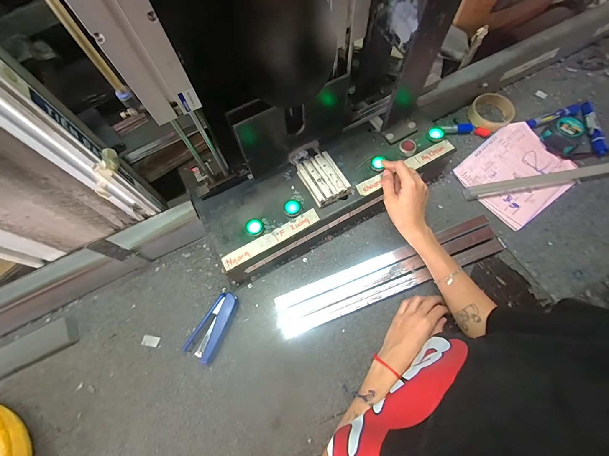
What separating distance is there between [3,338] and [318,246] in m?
0.55

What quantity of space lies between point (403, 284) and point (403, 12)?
1.279 feet

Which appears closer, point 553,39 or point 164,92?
point 164,92

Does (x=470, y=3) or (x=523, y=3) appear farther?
(x=523, y=3)

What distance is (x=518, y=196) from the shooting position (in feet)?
1.78

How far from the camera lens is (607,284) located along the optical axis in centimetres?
135.0

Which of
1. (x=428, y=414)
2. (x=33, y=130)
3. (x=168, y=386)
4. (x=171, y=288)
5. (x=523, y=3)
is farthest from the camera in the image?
(x=523, y=3)

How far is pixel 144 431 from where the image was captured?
42.5 centimetres

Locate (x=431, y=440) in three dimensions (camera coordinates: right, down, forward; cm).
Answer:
(10.2, 17.1, 22.6)

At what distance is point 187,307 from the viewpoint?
492 millimetres

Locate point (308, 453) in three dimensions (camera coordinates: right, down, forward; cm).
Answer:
(0.6, 32.6, 40.7)

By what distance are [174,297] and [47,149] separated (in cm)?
28.9

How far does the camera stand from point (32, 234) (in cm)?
39.5

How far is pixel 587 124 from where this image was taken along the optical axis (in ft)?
1.93

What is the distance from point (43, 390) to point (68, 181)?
356 millimetres

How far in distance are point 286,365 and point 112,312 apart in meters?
0.32

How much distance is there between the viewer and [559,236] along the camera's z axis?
0.51m

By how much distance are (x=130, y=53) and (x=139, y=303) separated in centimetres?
40.5

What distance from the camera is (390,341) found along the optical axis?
43.8cm

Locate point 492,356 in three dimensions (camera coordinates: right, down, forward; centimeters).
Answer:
(17.8, 12.2, 26.7)

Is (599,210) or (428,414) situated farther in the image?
(599,210)

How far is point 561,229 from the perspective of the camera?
0.52 meters

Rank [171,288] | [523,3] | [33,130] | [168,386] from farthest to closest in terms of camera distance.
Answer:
[523,3] > [171,288] > [168,386] > [33,130]
